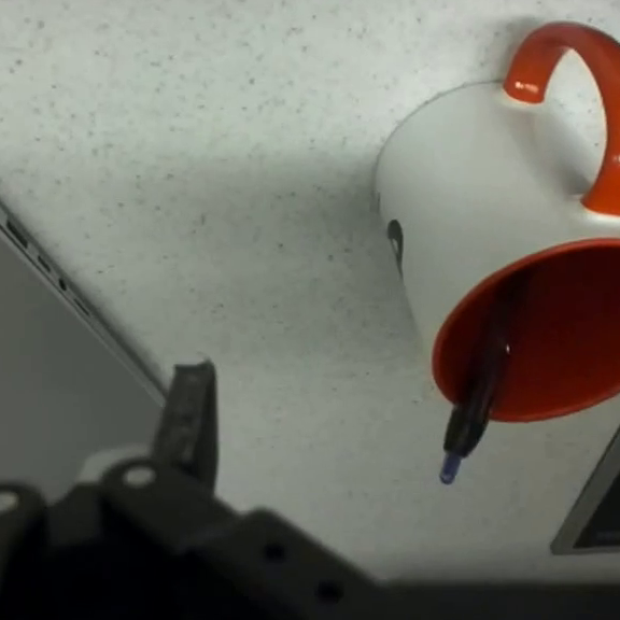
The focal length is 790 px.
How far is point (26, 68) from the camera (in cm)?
27.8
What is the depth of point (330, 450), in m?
0.452
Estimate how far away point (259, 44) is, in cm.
28.1
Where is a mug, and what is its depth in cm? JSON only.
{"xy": [493, 210], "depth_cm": 24.7}
